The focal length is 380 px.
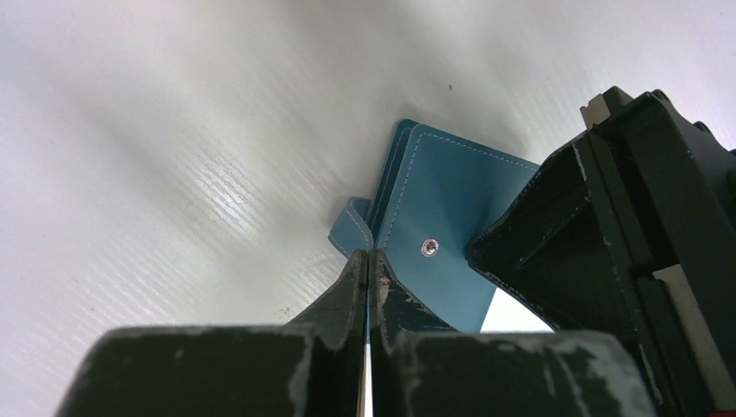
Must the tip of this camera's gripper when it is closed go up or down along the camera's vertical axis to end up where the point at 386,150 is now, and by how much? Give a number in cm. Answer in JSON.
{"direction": "up", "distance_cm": 4.6}

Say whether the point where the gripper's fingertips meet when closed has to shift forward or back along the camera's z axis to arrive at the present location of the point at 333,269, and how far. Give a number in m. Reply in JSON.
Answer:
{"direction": "forward", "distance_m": 0.035}

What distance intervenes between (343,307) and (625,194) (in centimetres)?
7.6

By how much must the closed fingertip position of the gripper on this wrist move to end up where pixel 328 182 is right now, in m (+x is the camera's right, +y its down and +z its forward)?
(-0.019, -0.031, 0.024)

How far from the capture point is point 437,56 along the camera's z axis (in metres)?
0.17

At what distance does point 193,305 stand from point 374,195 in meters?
0.10

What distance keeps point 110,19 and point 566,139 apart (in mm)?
212

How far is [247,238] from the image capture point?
171 millimetres

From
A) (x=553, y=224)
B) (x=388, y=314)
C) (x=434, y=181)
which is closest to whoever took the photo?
(x=388, y=314)

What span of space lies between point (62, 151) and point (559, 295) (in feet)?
0.63

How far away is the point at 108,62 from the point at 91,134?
29mm

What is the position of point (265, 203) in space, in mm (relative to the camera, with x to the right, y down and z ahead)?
(-49, -3, 169)

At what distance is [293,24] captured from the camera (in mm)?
154

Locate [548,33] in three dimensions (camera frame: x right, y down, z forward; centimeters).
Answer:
(8.5, -8.6, 18.1)

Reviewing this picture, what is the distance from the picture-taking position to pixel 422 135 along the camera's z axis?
160 millimetres

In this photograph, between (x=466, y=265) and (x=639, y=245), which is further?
(x=466, y=265)

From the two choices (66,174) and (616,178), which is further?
(66,174)

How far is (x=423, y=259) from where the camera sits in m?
0.17

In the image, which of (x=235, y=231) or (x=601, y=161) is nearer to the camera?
(x=601, y=161)

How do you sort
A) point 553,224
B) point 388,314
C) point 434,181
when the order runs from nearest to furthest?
point 388,314
point 553,224
point 434,181

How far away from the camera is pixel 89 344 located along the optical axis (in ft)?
0.55

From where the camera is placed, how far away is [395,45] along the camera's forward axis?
166 millimetres

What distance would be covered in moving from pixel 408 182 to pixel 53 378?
0.592 feet

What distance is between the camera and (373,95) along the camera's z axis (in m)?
0.17

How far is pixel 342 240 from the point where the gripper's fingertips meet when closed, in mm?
23

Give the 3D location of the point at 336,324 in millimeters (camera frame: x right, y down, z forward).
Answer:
(-8, 24, 77)

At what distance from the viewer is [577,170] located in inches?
4.89
